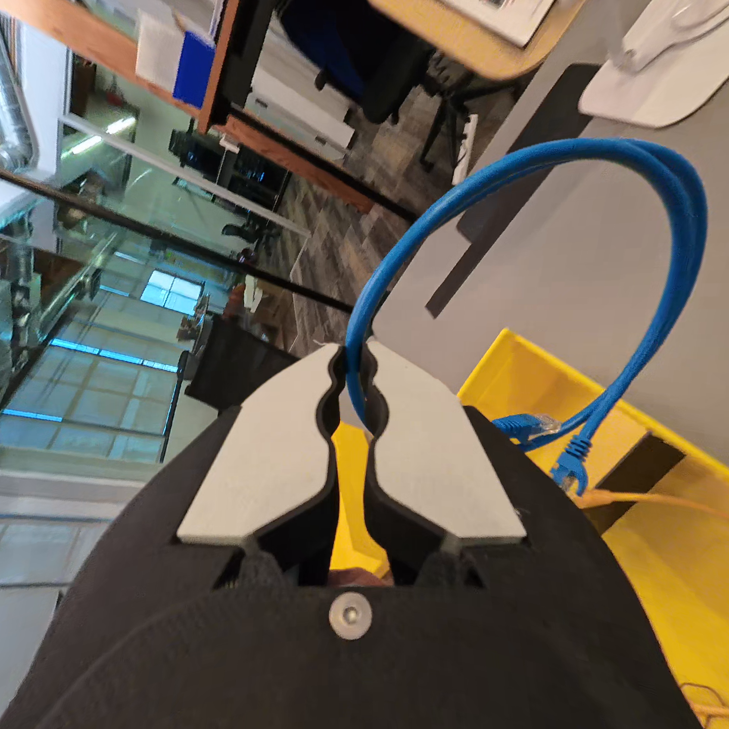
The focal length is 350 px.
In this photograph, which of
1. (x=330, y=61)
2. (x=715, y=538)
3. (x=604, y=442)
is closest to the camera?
(x=715, y=538)

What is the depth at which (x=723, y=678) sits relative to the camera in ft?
0.790

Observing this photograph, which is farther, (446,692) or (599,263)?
(599,263)

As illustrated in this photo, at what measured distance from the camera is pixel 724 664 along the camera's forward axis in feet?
0.794

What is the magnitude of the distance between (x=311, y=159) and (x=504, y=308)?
1.722 meters

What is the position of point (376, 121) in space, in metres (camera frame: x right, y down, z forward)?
(0.050, -1.146, 1.687)

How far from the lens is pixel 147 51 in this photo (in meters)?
1.216

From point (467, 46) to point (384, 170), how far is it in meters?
2.739

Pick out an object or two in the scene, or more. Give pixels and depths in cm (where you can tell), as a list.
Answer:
- folded blue ethernet cord (674, 247)
- orange cable (672, 498)
- yellow bin (522, 364): 37.3 cm

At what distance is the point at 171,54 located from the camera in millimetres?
1238

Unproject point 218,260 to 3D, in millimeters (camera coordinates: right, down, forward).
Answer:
(-721, -503, 1696)

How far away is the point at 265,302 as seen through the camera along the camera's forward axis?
13.498 feet

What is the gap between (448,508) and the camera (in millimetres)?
67

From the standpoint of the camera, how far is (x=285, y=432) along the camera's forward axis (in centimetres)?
8.5

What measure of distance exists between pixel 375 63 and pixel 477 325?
1894 millimetres

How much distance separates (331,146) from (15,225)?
3.067 metres

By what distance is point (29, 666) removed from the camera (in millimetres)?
3058

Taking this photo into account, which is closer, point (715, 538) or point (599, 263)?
point (715, 538)
